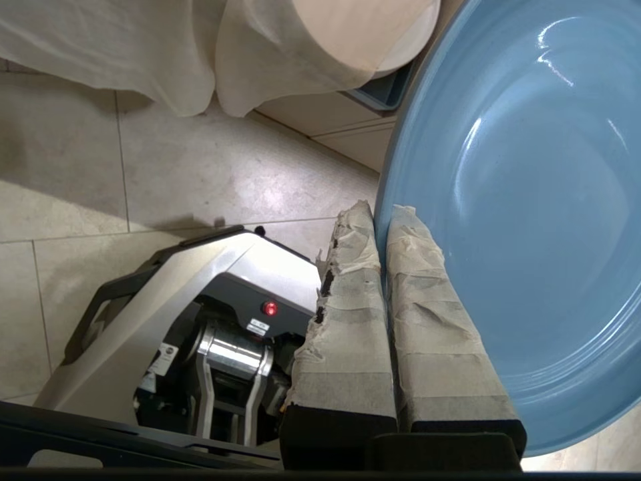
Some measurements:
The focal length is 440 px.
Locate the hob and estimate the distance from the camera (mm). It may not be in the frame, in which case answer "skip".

skip

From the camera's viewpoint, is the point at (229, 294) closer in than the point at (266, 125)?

Yes

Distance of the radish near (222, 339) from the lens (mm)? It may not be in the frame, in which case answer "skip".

skip

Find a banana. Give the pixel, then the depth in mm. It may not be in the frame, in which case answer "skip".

skip

